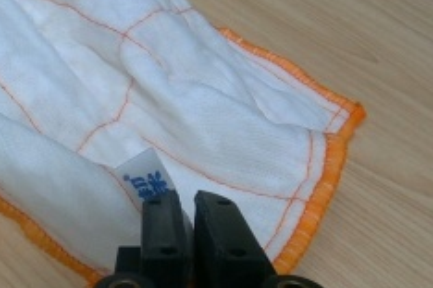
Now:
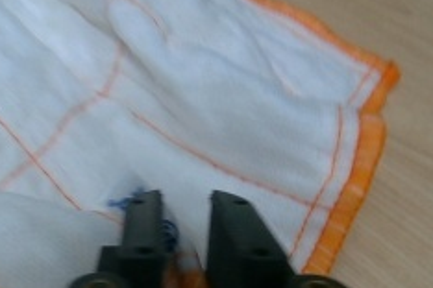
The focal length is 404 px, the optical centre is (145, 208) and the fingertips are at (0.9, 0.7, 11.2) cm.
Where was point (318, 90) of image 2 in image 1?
[295, 123]
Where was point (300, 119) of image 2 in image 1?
[280, 136]
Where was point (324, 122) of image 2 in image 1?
[299, 139]
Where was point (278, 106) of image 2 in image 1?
[263, 126]
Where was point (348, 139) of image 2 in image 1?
[318, 150]
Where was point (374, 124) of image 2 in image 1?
[338, 140]
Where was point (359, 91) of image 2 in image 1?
[330, 126]
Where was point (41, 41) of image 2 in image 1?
[71, 70]
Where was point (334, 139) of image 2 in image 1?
[307, 151]
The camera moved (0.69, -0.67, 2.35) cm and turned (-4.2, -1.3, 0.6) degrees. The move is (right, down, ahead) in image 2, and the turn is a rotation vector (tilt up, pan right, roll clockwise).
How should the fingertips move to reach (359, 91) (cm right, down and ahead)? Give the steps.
Same point in image 1: (330, 126)
Lens distortion: small, but the parallax is too slight for a reliable depth
Estimated depth: about 16.6 cm
Right of the camera = (x - centre x) * depth / focal length = (359 - 145) * 16.6 / 404 = 8.8 cm
Down from the camera = (y - centre y) * depth / focal length = (91 - 208) * 16.6 / 404 = -4.8 cm
Offset = (right, down, depth) - fingertips = (8.8, -4.8, 16.6) - (0.9, 0.7, 11.2) = (7.9, -5.5, 5.4) cm
Between the fingers? no
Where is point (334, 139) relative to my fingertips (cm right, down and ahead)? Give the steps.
Same point in image 1: (307, 151)
Lens distortion: too large to triangulate
Estimated depth: about 14.0 cm
Right of the camera = (x - centre x) * depth / focal length = (334 - 145) * 14.0 / 404 = 6.5 cm
Down from the camera = (y - centre y) * depth / focal length = (139 - 208) * 14.0 / 404 = -2.4 cm
Offset = (right, down, depth) - fingertips = (6.5, -2.4, 14.0) - (0.9, 0.7, 11.2) = (5.6, -3.1, 2.8) cm
Between the fingers? no
